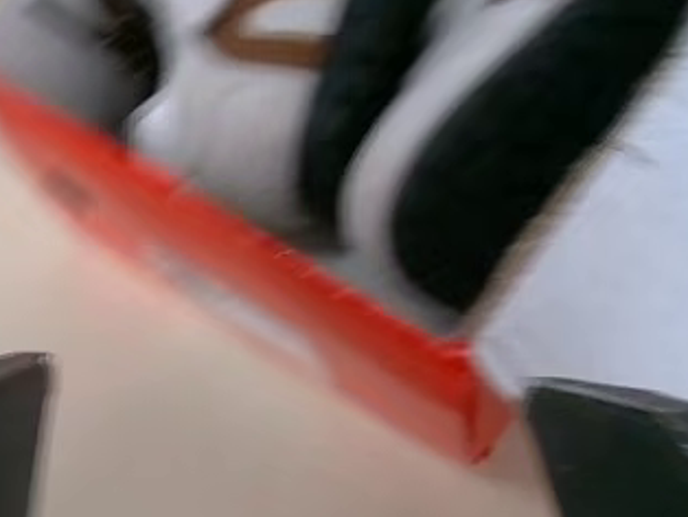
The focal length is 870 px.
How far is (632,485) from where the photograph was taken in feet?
0.270

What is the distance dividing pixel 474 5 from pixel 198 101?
0.070 m

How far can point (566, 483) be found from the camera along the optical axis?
9.8 cm

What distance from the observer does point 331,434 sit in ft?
0.702

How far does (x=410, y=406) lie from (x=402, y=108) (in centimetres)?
6.9

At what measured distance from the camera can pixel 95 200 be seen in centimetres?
21.2

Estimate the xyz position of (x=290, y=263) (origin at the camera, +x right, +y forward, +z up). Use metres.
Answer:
(-0.010, 0.160, -0.001)

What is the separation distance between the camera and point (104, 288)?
247 mm

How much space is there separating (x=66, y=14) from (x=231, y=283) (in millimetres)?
87

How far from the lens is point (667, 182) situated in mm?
152

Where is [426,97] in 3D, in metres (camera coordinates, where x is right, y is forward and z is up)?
(0.018, 0.202, 0.035)

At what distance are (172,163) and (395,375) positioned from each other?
0.263 ft

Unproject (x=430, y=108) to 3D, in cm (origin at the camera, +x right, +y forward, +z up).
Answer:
(1.8, 19.8, 3.2)

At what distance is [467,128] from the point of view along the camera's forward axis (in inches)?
7.56

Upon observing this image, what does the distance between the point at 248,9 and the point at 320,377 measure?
0.091m

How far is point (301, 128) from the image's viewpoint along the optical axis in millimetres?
207

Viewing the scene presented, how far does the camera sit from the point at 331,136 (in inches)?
8.13

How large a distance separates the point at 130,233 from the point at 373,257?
0.204 ft
